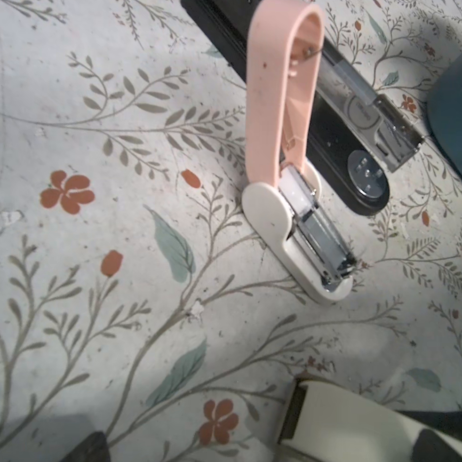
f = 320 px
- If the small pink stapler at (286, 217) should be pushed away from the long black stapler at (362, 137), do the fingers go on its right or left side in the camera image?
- Right.
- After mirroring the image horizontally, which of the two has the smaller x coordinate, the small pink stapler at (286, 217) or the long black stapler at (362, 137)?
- The long black stapler.
